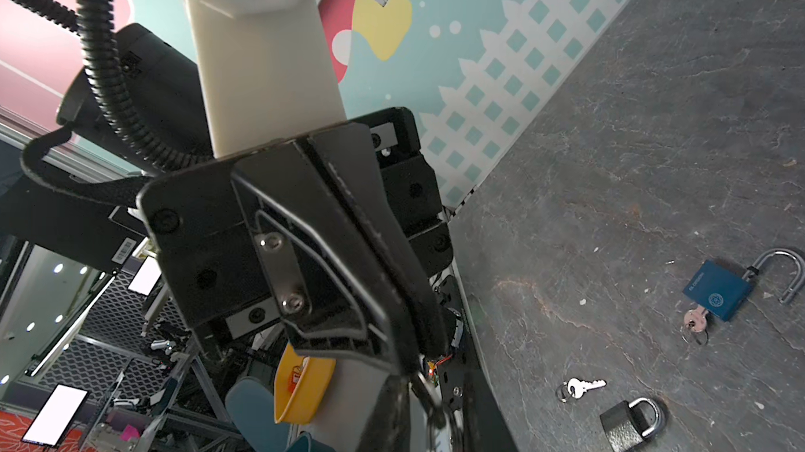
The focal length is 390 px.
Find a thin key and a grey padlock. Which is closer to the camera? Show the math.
Thin key: at (574, 385), depth ≈ 38.8 cm
Grey padlock: at (617, 418), depth ≈ 33.3 cm
Depths: 33.3 < 38.8
Answer: grey padlock
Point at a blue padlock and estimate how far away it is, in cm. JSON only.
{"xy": [717, 288], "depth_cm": 31.8}
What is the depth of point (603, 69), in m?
0.613
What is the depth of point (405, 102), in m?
0.743
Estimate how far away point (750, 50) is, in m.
0.416
